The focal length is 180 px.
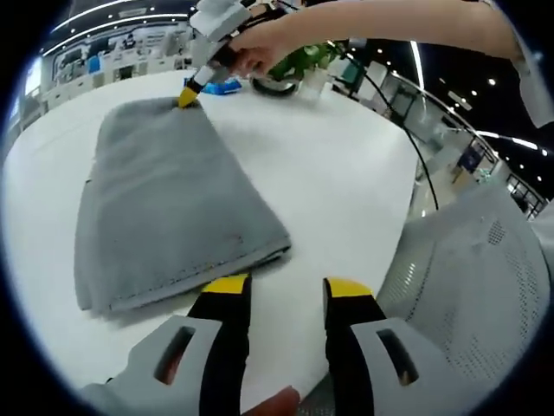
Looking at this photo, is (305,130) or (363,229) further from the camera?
(305,130)

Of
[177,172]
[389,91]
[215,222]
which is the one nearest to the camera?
[215,222]

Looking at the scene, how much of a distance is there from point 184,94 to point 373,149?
1.503ft

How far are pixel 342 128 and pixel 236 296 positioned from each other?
0.52m

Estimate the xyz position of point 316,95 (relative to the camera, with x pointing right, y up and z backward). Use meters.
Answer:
(0.116, 0.388, -0.589)

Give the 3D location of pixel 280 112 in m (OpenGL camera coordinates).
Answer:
(-0.010, 0.228, -0.431)

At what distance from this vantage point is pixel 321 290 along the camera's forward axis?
13.8cm

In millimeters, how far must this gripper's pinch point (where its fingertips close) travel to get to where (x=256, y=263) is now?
20

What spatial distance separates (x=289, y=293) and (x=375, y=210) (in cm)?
18.0

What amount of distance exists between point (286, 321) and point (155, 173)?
0.586ft

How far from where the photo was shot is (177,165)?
0.17 metres

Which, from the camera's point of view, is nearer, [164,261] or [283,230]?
[164,261]

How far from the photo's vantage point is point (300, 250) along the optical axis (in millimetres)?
162

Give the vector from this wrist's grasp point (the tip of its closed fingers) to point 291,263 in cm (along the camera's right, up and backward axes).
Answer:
(0.8, -0.1, -2.6)

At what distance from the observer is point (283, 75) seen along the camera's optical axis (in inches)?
18.26

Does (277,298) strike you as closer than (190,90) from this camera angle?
Yes

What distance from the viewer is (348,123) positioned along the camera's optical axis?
0.56 metres

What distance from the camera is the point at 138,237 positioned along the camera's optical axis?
0.348ft

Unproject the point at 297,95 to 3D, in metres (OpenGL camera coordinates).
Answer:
(0.047, 0.393, -0.603)

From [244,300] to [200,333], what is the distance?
33 mm

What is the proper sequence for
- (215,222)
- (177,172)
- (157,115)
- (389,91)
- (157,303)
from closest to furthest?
(157,303), (215,222), (177,172), (157,115), (389,91)

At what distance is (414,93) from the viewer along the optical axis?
13.890ft

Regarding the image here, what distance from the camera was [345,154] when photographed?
350 mm

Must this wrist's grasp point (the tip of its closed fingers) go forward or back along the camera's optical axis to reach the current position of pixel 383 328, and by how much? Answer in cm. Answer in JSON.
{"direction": "back", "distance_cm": 7.0}

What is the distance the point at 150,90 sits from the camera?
1.263ft

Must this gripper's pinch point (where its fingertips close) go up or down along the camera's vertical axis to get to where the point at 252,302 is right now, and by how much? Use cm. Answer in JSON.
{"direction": "down", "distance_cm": 2.2}

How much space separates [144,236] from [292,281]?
0.12 meters
